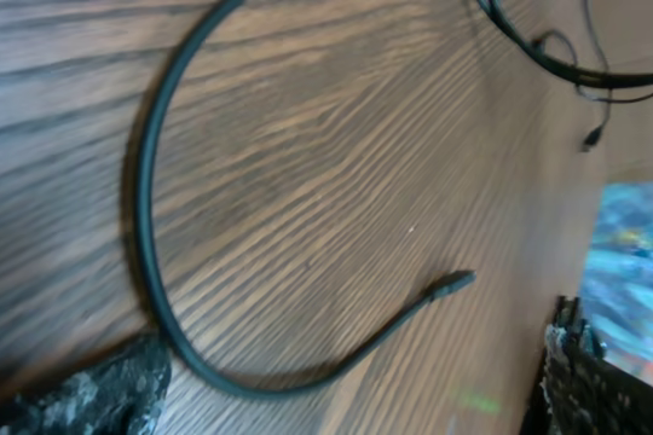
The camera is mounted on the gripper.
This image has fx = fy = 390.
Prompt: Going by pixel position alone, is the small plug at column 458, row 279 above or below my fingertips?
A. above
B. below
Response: A

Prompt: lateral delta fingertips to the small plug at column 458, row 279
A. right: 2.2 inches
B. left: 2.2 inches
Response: A

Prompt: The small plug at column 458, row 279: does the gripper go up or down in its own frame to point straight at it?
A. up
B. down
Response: B

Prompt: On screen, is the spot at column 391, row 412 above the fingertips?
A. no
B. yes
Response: A

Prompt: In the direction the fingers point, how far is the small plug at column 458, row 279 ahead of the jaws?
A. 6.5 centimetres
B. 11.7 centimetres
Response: B

